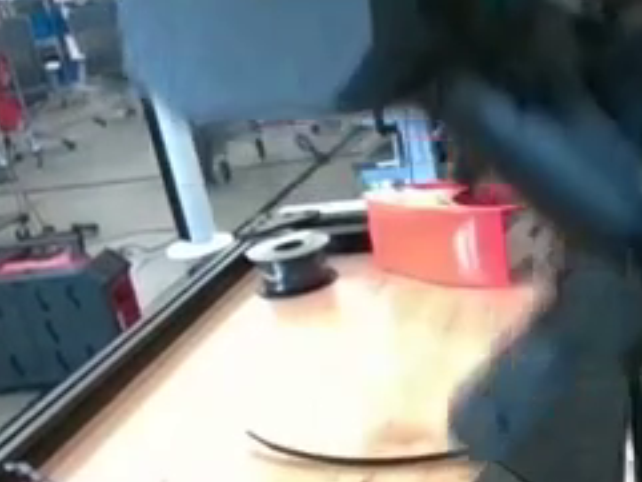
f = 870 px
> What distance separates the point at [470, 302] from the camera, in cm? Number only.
63.6
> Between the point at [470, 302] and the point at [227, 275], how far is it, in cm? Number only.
23.8
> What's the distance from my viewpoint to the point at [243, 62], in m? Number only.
0.176
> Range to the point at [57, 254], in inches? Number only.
123.4
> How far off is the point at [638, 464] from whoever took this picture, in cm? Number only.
8.7
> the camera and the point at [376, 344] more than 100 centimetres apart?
No
